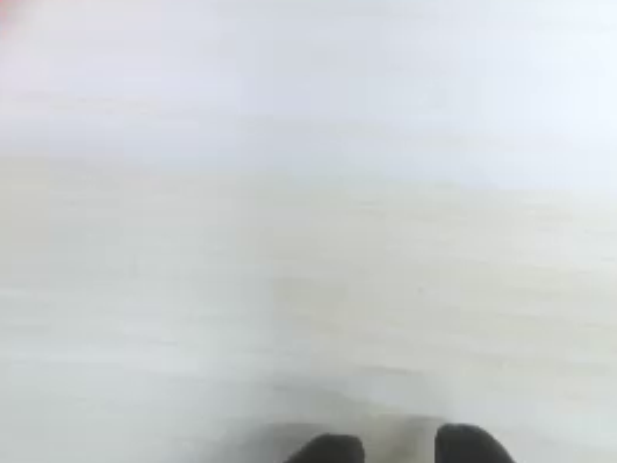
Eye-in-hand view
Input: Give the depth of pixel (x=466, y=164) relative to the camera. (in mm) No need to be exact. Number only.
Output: 126
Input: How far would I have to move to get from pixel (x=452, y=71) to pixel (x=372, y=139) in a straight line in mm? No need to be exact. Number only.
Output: 16
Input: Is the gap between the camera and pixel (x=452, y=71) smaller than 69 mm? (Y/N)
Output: N
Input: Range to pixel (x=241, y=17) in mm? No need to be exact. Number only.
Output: 125
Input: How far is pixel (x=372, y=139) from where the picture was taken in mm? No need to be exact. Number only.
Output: 126
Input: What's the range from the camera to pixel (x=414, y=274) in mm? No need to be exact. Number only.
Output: 127
